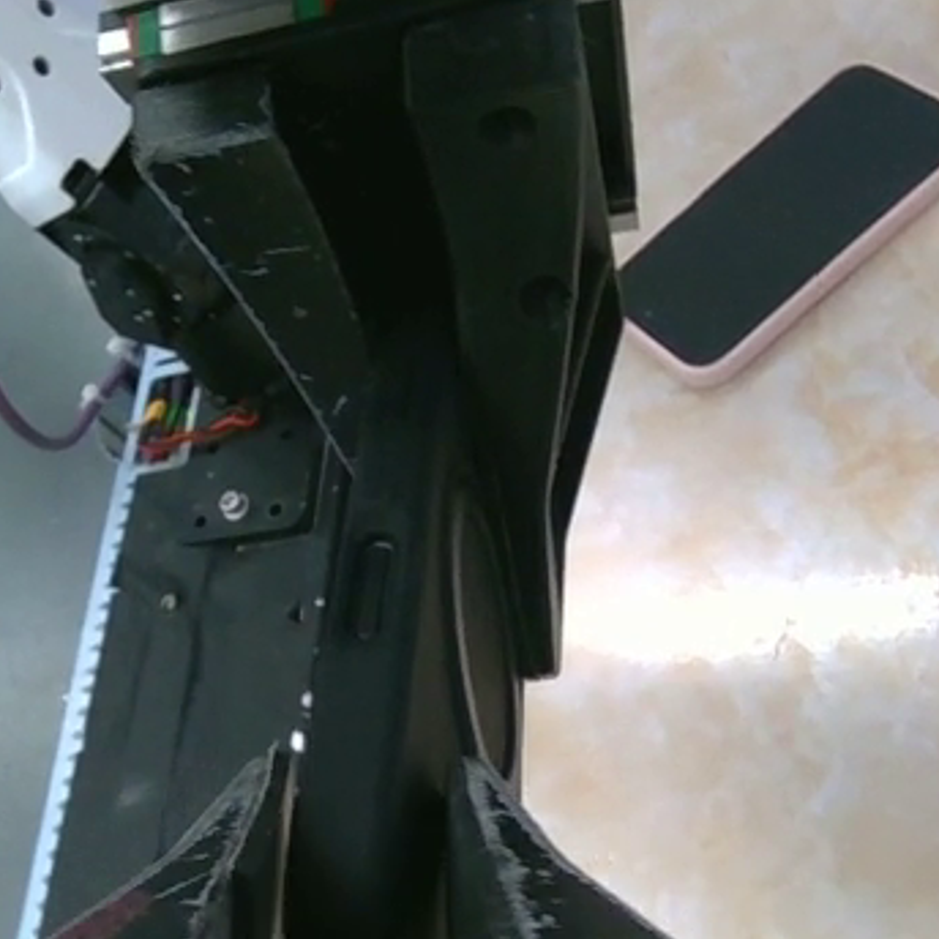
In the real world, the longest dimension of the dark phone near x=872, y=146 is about 0.147 metres.
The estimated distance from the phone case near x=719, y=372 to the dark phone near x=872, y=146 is 0.113 metres.
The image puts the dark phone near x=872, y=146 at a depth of 0.470 metres.
